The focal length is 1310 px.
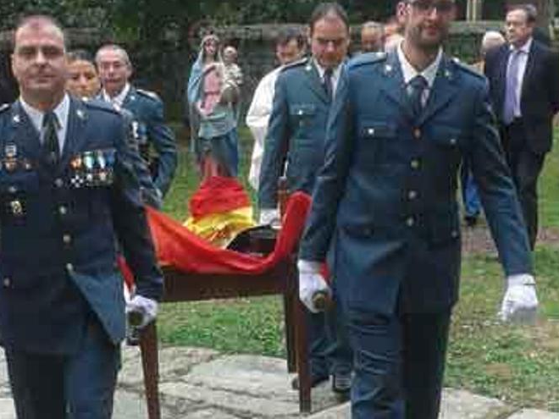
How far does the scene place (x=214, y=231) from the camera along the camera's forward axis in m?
6.70

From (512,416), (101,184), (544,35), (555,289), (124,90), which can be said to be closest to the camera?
(101,184)

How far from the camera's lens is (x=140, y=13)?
63.9 feet

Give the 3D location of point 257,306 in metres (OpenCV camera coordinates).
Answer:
(-0.15, 0.65, 8.71)

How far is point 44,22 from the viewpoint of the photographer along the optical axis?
4373 millimetres

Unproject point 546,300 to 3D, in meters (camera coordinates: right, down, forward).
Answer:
(1.79, 0.61, 8.80)

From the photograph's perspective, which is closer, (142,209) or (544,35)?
(142,209)

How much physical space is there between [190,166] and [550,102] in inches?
295

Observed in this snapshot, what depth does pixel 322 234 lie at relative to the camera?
4901 mm

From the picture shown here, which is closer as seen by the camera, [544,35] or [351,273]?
[351,273]

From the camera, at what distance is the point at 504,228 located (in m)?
4.73

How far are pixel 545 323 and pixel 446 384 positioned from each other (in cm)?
151

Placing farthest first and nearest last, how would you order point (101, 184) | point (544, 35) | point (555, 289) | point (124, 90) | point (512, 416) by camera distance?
point (544, 35) > point (555, 289) > point (124, 90) > point (512, 416) > point (101, 184)

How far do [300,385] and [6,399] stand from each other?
154cm

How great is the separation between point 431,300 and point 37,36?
66.3 inches

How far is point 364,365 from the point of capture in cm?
466

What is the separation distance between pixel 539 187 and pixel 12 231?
11236mm

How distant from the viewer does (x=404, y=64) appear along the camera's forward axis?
4.74 m

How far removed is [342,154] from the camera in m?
4.78

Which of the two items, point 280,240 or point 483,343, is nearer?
point 280,240

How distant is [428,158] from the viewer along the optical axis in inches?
184

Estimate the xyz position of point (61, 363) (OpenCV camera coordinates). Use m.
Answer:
(-0.74, 0.52, 4.44)

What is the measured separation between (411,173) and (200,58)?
11.3 meters
